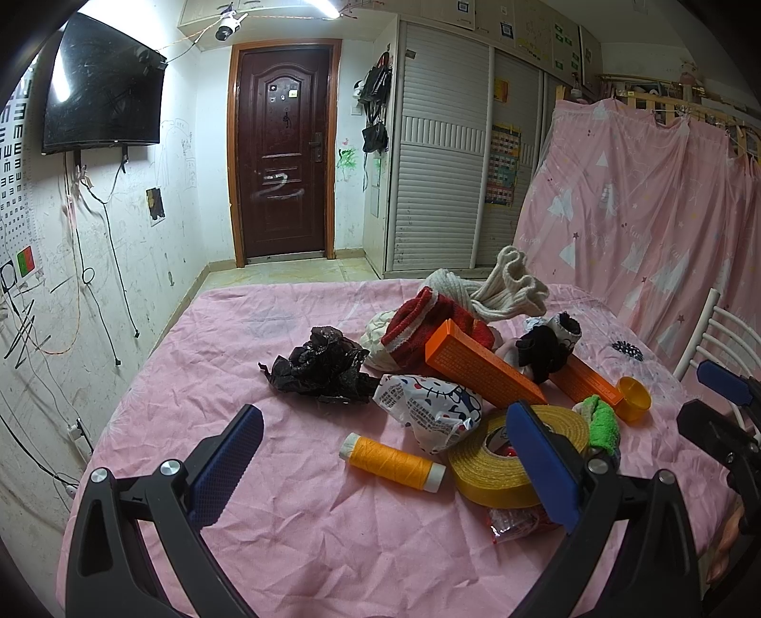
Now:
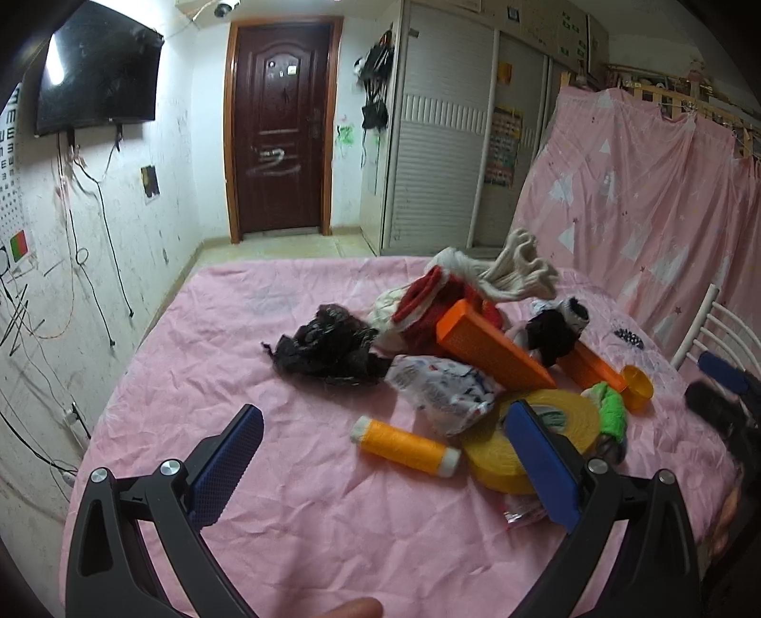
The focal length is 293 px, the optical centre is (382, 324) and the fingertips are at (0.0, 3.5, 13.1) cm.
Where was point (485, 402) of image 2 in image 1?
[470, 419]
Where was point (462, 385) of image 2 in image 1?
[447, 402]
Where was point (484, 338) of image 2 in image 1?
[471, 356]
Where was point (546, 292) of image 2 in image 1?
[535, 309]
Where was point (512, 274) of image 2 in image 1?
[503, 292]
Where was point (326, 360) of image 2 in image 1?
[319, 380]
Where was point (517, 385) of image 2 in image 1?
[506, 402]
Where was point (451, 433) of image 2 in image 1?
[436, 449]
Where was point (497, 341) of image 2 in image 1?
[484, 359]
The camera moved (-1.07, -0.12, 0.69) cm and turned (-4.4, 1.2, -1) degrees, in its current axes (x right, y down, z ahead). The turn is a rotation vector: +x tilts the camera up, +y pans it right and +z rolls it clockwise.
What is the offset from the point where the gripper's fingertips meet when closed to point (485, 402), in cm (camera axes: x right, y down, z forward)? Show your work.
In image 1: (470, 419)
Lens distortion: small
Corrected for the turn = (470, 419) rotated by (4.4, -1.2, 1) degrees = (460, 396)
Disparity in x = 460 - 485 = -25 px
Pixels from centre = 460 - 382 = 78 px
Depth = (focal length × move right - pixels from centre × move ahead) / disparity = (293 × (-1.07) - 78 × 0.69) / (-25) = (-313.51 - 53.82) / (-25) = -367.33 / (-25) = 14.7 cm
Right of the camera ≈ 5.6 cm
Down from the camera ≈ 4.2 cm
From the fingertips = (right, down, depth) - fingertips = (5.6, 4.2, 14.7) - (0.0, 3.5, 13.1) = (5.6, 0.7, 1.6) cm
Between the fingers? no
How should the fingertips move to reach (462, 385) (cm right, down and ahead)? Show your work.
In image 1: (447, 402)
Lens distortion: small
Corrected for the turn = (447, 402) rotated by (4.4, -1.2, 1) degrees = (438, 379)
Disparity in x = 438 - 462 = -24 px
Pixels from centre = 438 - 382 = 56 px
Depth = (focal length × move right - pixels from centre × move ahead) / disparity = (293 × (-1.07) - 56 × 0.69) / (-24) = (-313.51 - 38.64) / (-24) = -352.15 / (-24) = 14.7 cm
Right of the camera ≈ 4.2 cm
Down from the camera ≈ 3.2 cm
From the fingertips = (right, down, depth) - fingertips = (4.2, 3.2, 14.7) - (0.0, 3.5, 13.1) = (4.2, -0.3, 1.6) cm
Between the fingers? no
